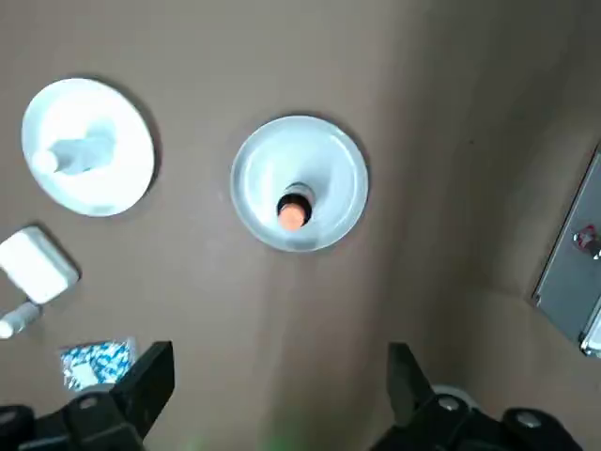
What's the front-to-back distance from the point at 427,198 to the point at 290,372, relative to the camera?
about 4.1 inches
Has the point at 542,203 got more than 13 inches of space between it and the camera?
yep
What's the depth to the point at 156,391?
about 4.9 inches
